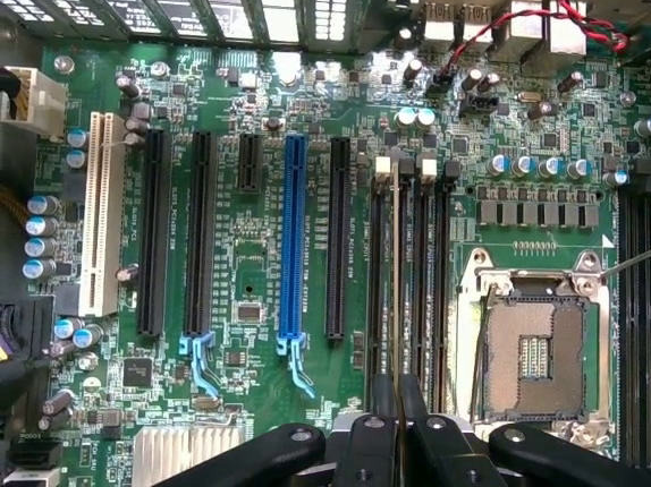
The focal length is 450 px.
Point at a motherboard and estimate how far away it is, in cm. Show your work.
Position in the image: (268, 231)
Edge pixels: (26, 264), (598, 274)
Size in the image = sqrt((598 - 26)^2 + (274 - 264)^2) = 572 px
Actual size ≈ 26.1 cm
Distance from the camera = focal length * actual size / size in the image = 450 * 26.1 / 572 = 20.5 cm
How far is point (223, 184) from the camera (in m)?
0.21
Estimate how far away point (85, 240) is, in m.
0.18
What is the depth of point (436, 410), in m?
0.21
